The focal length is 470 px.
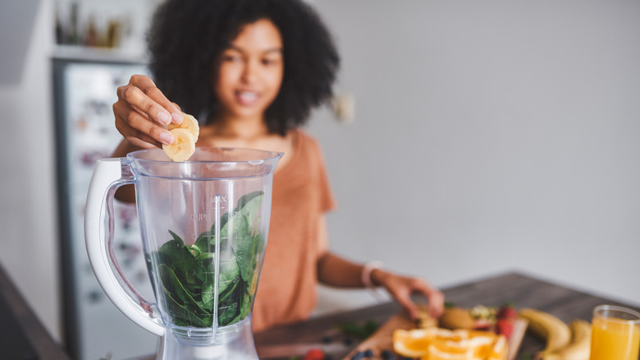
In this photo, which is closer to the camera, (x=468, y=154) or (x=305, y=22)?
(x=305, y=22)

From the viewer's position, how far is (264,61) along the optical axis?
1126mm

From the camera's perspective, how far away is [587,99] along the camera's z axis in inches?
74.8

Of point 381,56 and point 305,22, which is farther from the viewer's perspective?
point 381,56

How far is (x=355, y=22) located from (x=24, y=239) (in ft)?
7.72

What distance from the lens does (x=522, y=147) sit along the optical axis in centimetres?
215

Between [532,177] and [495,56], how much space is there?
59 cm

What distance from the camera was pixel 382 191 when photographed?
2.88 metres

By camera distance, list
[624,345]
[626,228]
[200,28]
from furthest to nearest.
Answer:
[626,228] > [200,28] > [624,345]

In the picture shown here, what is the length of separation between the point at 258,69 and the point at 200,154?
1.91 ft

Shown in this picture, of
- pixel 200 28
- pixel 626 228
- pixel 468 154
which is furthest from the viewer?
pixel 468 154

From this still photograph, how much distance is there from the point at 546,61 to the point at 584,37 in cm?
17

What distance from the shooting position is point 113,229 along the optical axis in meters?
0.49

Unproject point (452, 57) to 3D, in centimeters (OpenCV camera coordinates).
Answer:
(68, -62, 240)

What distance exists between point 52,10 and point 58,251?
139 centimetres

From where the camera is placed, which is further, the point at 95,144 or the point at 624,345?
the point at 95,144

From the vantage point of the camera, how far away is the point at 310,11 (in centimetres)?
131

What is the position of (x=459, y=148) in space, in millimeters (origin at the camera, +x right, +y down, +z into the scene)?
(721, -164, 2439)

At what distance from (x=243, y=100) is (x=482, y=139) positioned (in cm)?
155

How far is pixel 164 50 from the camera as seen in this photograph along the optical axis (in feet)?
3.64

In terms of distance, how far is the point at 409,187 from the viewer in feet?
8.92

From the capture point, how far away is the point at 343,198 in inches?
123

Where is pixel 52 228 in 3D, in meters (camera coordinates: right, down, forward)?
(-1.59, 0.29, 2.79)
